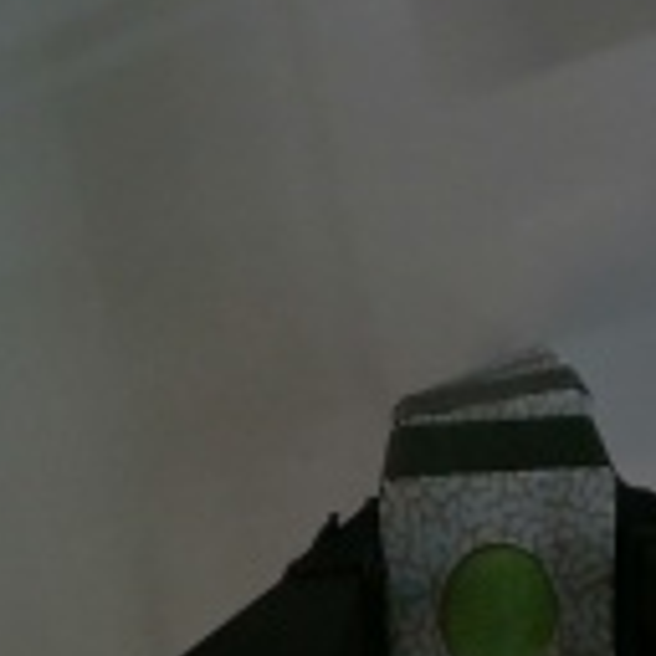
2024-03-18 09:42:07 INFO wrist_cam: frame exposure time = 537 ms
Quick check: how far is the surface at (289, 269) from the spot at (207, 238)? Tell me briefly.
Answer: 1.1 inches or so.
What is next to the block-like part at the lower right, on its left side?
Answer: A dark, nearly black shape
Along the viewing direction, how far away is the spot at (509, 627)? Tell me briefly.
Answer: Somewhere near 4.4 inches.
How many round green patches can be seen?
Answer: One
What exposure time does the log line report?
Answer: The log line reports an exposure time of 537 ms.
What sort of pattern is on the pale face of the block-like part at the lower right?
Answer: It has a cracked, web-like pattern of darker lines.
